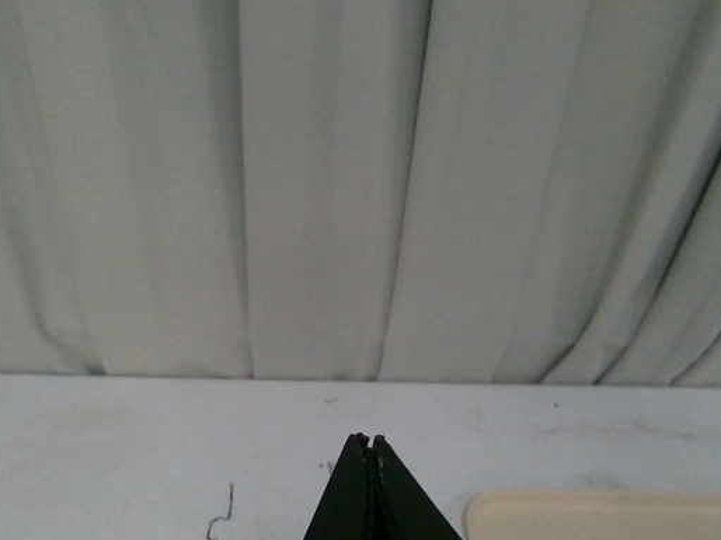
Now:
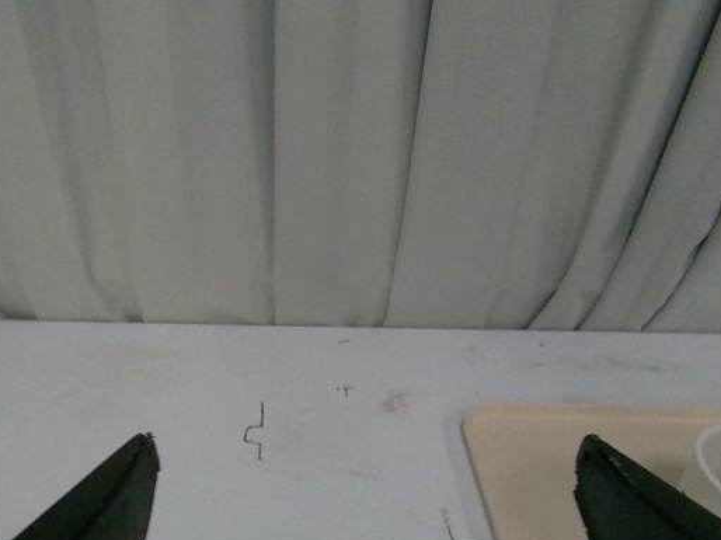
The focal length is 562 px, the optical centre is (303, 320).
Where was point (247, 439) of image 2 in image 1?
[211, 537]
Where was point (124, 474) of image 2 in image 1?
on the gripper
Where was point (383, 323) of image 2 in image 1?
[376, 377]
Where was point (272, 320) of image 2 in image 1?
[251, 374]
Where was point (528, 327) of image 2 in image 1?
[541, 381]
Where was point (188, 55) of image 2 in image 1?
[135, 82]
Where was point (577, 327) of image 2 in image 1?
[597, 381]
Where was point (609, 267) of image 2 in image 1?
[637, 318]
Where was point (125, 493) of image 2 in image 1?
on the gripper
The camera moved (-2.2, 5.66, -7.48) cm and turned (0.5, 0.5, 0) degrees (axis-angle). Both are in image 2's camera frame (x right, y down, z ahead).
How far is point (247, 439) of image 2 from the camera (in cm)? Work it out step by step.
In image 1: (211, 537)
Lens distortion: small
Without the rotation = (211, 537) rotated by (-0.5, -0.5, 0) degrees = (206, 543)
Parallax in y = 543 - 439 = 104 px
Pixels from centre = 543 - 320 = 223 px
Depth = (focal length · move down - pixels from centre · move ahead) / parallax = (562 · 5.66 - 223 · (-7.48)) / 104 = (3180.92 - (-1668.04)) / 104 = 4848.96 / 104 = 46.6 cm
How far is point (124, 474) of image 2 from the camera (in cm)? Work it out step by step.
In image 1: it moves with the camera, so can't triangulate
Depth by eye ≈ 8.6 cm
